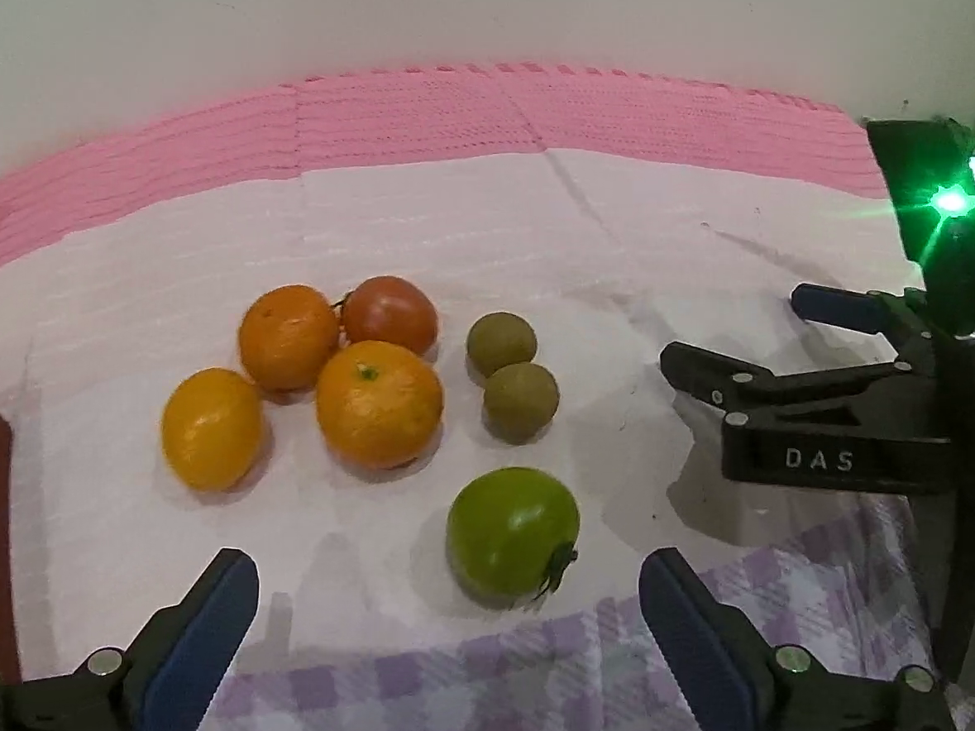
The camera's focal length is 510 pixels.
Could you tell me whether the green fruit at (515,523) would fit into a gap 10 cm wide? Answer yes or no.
yes
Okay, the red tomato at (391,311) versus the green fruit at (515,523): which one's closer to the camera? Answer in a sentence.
Of the red tomato at (391,311) and the green fruit at (515,523), the one in front from the camera's view is the green fruit.
